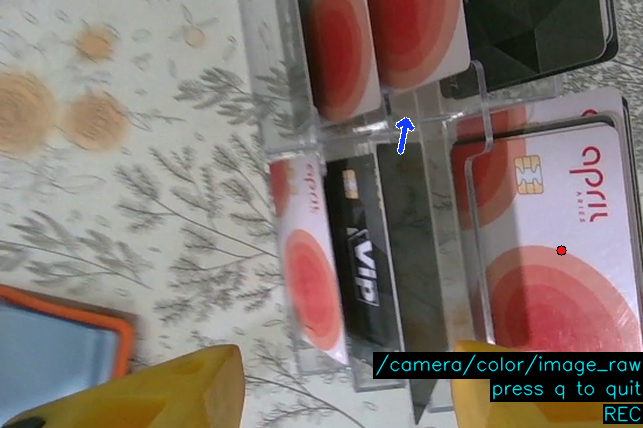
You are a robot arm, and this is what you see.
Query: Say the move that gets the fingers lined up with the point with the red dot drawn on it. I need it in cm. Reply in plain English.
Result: Translate 6.0 centimeters right and 0.3 centimeters up.
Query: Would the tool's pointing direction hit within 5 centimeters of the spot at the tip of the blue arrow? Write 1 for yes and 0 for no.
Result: 1
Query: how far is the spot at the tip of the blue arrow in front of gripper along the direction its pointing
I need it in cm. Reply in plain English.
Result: About 8.3 centimeters.
